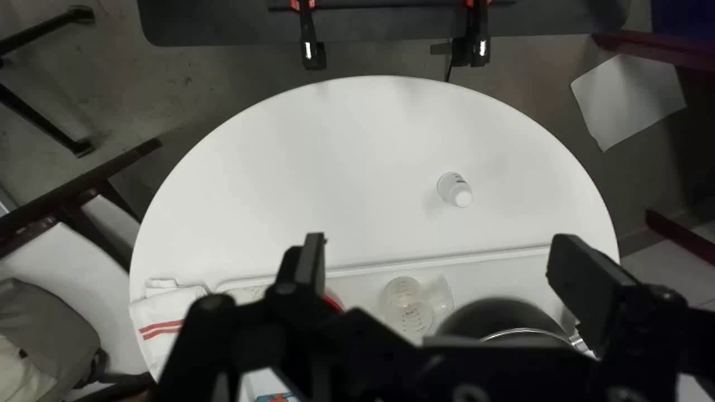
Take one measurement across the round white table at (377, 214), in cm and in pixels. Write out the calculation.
Actual span ≈ 78.7 cm
Opposite edges: (136, 239), (598, 192)
Apparent span = sqrt((598 - 136)^2 + (239 - 192)^2) = 464 px
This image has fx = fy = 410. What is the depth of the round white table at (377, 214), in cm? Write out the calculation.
Depth = focal length * actual span / apparent span = 410 * 78.7 / 464 = 69.5 cm
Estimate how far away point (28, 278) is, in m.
0.928
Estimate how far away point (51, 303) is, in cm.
94.8
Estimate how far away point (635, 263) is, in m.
1.544
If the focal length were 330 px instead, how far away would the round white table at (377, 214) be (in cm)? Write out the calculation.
Depth = focal length * actual span / apparent span = 330 * 78.7 / 464 = 56.0 cm
